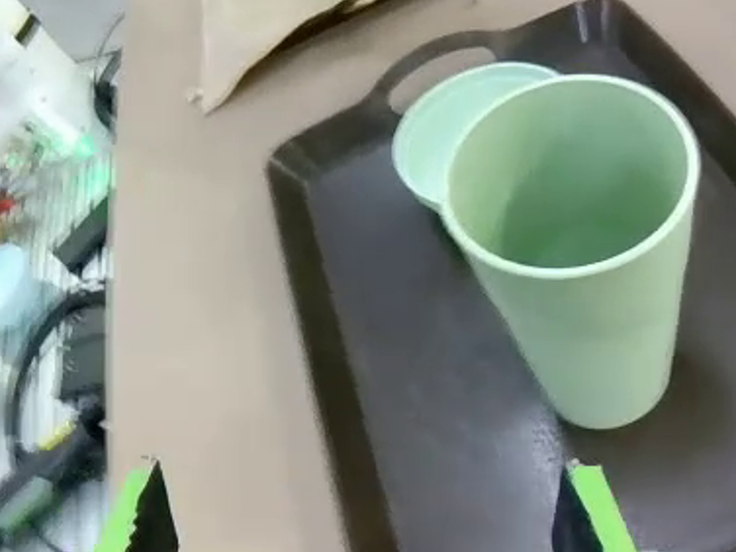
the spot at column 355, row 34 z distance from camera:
24 inches
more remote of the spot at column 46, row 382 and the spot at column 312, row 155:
the spot at column 46, row 382
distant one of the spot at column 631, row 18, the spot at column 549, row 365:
the spot at column 631, row 18
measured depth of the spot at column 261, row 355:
18 inches
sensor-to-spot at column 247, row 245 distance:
20 inches
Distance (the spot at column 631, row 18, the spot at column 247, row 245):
12 inches
